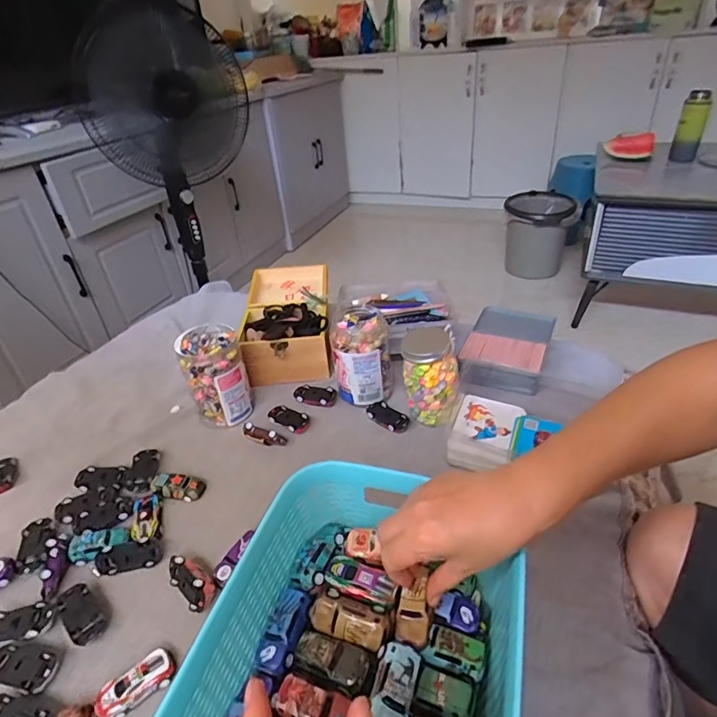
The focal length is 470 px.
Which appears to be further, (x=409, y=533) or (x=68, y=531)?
(x=68, y=531)

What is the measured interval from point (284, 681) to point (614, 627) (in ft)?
1.014

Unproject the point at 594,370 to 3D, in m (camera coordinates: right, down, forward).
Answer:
(0.384, 0.021, 0.761)

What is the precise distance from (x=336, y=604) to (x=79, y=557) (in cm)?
31.7

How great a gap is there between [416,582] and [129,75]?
4.937 feet

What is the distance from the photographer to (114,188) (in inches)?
54.07

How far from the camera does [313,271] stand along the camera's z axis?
910mm

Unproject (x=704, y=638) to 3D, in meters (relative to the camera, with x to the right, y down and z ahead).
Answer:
(0.309, 0.250, 0.416)

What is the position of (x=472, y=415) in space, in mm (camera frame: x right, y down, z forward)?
(147, 75, 607)

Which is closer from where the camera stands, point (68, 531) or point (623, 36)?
point (68, 531)

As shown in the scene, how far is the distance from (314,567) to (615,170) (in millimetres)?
1784

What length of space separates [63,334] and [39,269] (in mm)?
183

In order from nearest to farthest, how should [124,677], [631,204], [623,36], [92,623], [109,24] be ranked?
[124,677]
[92,623]
[109,24]
[631,204]
[623,36]

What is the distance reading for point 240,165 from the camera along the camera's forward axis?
75.97 inches

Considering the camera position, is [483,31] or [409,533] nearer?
[409,533]

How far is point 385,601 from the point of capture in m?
0.382

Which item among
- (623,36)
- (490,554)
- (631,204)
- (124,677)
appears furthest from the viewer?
(623,36)

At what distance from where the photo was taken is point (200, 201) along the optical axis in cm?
183.8

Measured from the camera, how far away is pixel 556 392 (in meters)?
0.698

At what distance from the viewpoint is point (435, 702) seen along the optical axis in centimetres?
33.9

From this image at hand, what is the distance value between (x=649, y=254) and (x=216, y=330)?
4.507ft

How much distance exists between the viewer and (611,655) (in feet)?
1.378

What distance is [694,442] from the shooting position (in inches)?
13.67
